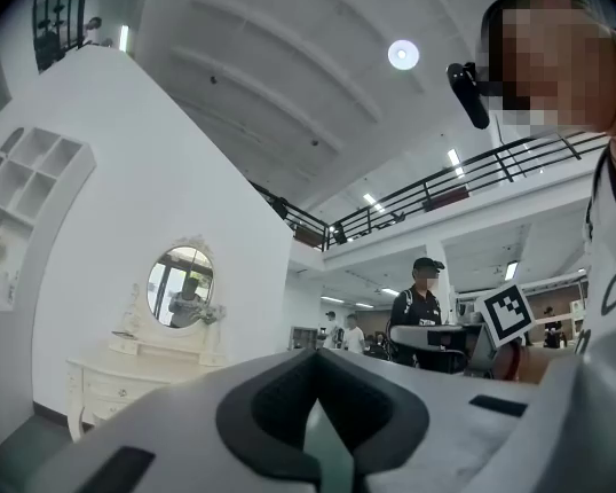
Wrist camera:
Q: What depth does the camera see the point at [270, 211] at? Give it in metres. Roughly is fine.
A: 1.7
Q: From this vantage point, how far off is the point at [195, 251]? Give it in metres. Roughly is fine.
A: 1.1
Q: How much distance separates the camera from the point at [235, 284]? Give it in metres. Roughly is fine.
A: 1.3
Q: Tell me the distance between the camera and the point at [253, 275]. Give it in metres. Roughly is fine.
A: 1.4
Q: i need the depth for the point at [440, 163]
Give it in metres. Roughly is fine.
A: 4.1
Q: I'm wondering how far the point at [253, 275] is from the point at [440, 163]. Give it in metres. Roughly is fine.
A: 5.7
